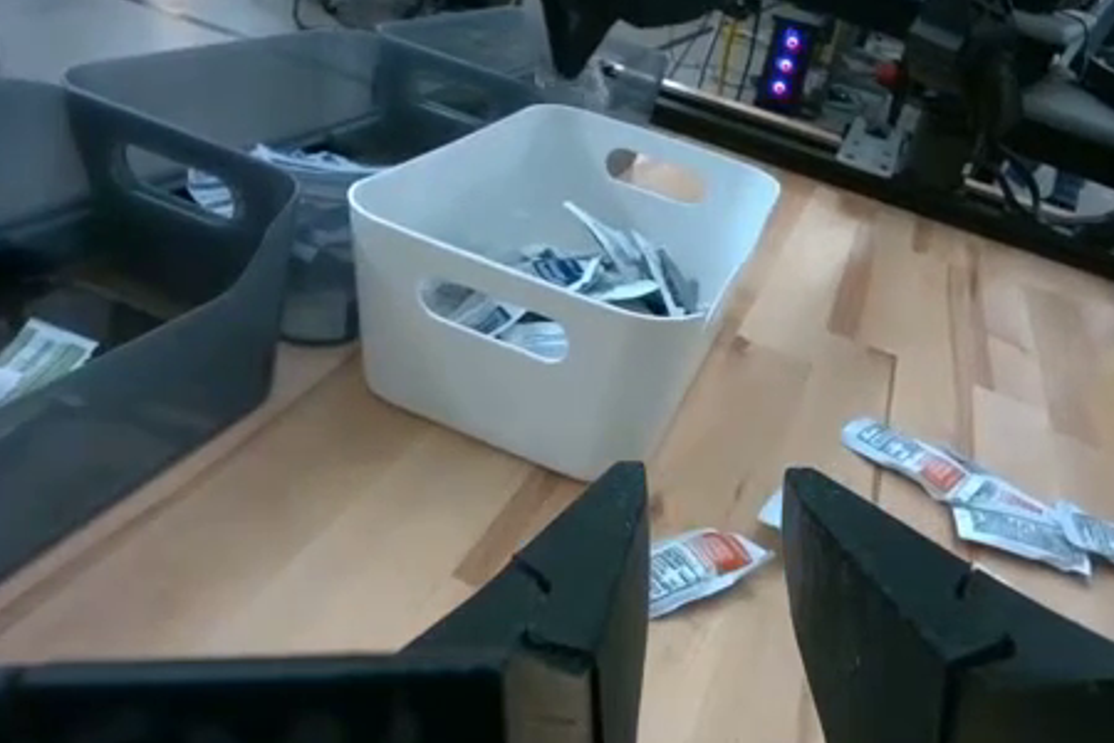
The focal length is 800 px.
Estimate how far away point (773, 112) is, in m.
0.73
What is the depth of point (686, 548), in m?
0.28
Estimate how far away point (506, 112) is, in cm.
45.4
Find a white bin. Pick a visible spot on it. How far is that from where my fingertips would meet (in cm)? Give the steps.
Where the fingertips would meet: at (724, 499), depth ≈ 11.0 cm
White bin: at (575, 412), depth ≈ 28.0 cm
Forward = object depth − fingertip depth = 28.0 − 11.0 = 17.0 cm
Right of the fingertips ≈ -3.6 cm
Down from the fingertips ≈ -0.1 cm
Distance = √(forward² + right² + down²) = √(17.0² + (-3.6)² + (-0.1)²) = 17.4 cm
